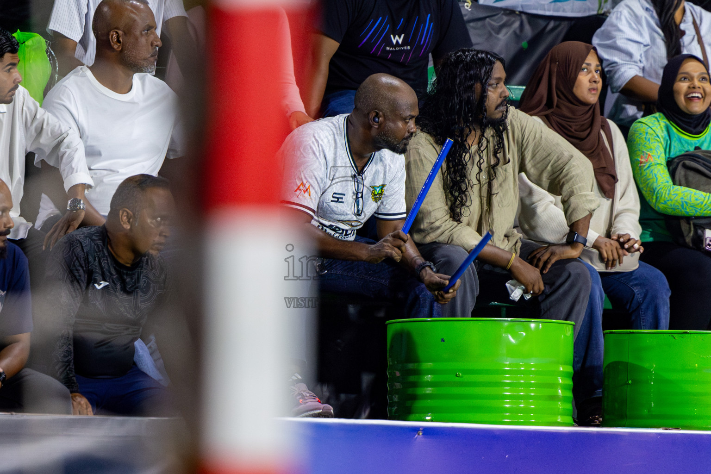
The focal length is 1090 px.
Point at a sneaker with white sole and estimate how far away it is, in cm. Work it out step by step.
Pixel: (308, 403)
Edge pixels: (291, 391), (332, 417)
Apparent span = sqrt((332 - 291)^2 + (417 - 391)^2) = 49 px
True span: about 14.1 cm
Distance from the camera = focal length * true span / apparent span = 1090 * 14.1 / 49 = 313.7 cm
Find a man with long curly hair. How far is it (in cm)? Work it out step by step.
Pixel: (496, 200)
Edge pixels: (445, 58), (582, 399)
Apparent span = sqrt((582 - 445)^2 + (399 - 58)^2) = 367 px
True span: about 137.3 cm
Distance from the camera = focal length * true span / apparent span = 1090 * 137.3 / 367 = 407.8 cm
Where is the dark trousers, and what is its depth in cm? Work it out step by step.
Pixel: (542, 306)
Edge pixels: (420, 245), (601, 350)
Apparent span = sqrt((601 - 420)^2 + (350 - 245)^2) = 209 px
True span: about 75.4 cm
Distance from the camera = focal length * true span / apparent span = 1090 * 75.4 / 209 = 393.2 cm
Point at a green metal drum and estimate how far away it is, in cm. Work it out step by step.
Pixel: (480, 370)
Edge pixels: (387, 367), (571, 373)
Apparent span = sqrt((571 - 387)^2 + (373 - 367)^2) = 184 px
True span: about 52.7 cm
Distance from the camera = focal length * true span / apparent span = 1090 * 52.7 / 184 = 312.2 cm
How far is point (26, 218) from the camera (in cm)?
334.7
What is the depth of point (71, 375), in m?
3.187
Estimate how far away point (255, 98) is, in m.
1.737
